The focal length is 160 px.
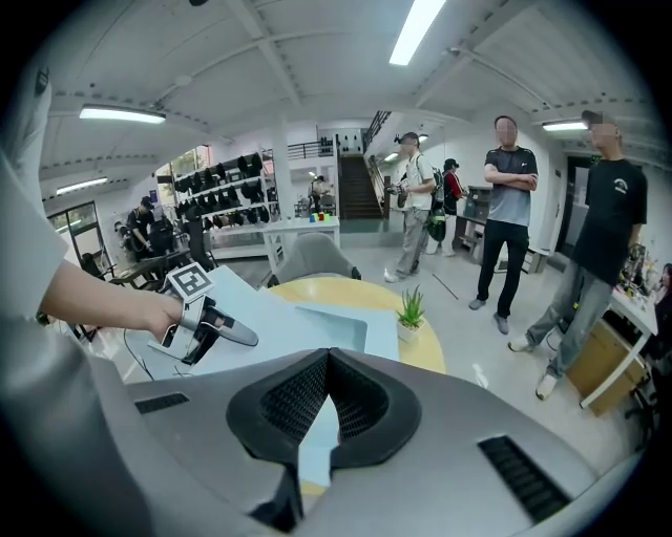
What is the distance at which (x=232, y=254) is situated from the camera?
8.955 feet

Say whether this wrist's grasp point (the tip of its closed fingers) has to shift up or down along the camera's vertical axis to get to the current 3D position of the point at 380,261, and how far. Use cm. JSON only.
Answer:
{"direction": "up", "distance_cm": 16.2}

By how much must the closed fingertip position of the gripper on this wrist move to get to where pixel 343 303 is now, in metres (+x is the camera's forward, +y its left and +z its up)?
(0.390, -0.036, -0.058)

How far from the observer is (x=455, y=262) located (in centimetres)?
219.3

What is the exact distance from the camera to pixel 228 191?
2216 millimetres

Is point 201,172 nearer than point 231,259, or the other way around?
point 201,172

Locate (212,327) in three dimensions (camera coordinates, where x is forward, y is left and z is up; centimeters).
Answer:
(21.9, 20.3, -9.9)

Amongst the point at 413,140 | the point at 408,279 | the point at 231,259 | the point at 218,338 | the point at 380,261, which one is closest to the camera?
the point at 218,338

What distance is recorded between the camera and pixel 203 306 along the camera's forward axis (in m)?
0.218

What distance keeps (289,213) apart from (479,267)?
11.126ft

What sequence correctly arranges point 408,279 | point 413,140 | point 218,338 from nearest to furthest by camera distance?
point 218,338 → point 413,140 → point 408,279

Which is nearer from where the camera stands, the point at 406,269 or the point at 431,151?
the point at 406,269

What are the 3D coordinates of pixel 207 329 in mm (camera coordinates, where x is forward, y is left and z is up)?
(219, 216, -104)

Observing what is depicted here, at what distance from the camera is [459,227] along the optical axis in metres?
2.629

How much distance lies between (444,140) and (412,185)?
119.41 inches

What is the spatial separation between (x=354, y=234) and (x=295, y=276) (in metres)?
2.283

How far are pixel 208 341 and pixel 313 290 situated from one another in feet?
1.205

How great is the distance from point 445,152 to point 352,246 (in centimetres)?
320.5

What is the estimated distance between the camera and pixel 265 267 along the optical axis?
2459mm

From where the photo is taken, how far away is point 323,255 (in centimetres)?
102.1

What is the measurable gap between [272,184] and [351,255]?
6.364 feet

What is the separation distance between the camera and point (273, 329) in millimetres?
314

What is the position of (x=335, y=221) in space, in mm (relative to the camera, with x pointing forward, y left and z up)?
(1594, -8, 481)

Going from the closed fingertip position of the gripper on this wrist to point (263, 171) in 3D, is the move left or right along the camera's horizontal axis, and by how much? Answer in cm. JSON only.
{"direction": "left", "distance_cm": 109.4}

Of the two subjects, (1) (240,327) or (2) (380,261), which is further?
(2) (380,261)

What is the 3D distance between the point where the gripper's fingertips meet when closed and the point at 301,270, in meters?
0.959

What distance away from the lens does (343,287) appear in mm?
564
